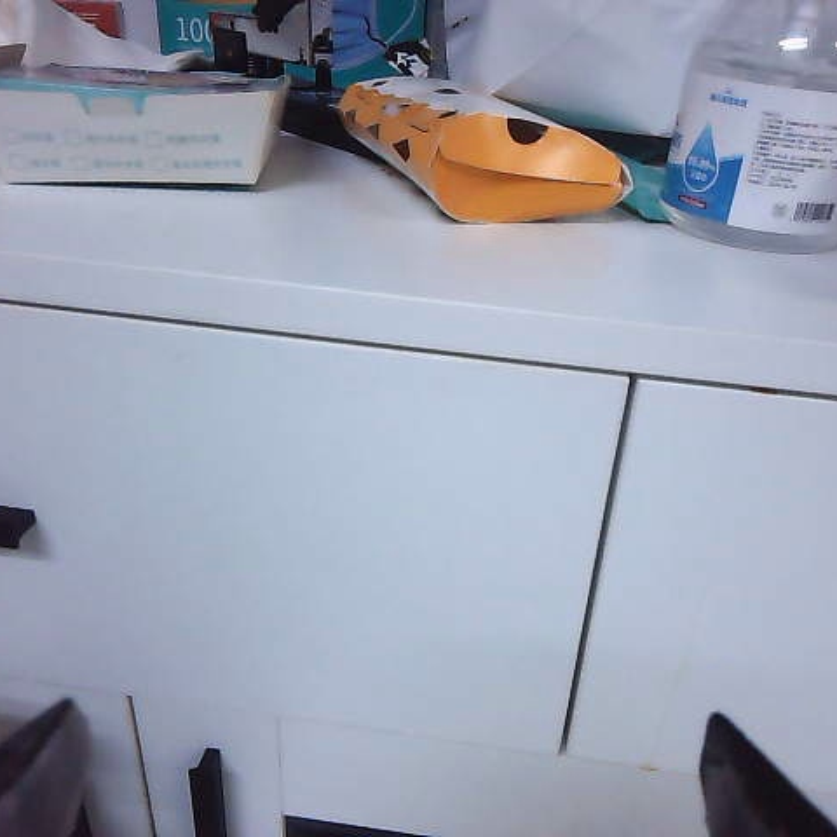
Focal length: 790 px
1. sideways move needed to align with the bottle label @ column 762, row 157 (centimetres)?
right by 12.0 cm
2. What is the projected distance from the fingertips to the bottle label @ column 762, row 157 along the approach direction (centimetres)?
26.0 cm
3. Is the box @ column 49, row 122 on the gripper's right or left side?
left
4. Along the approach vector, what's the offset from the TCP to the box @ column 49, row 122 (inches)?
10.7 in
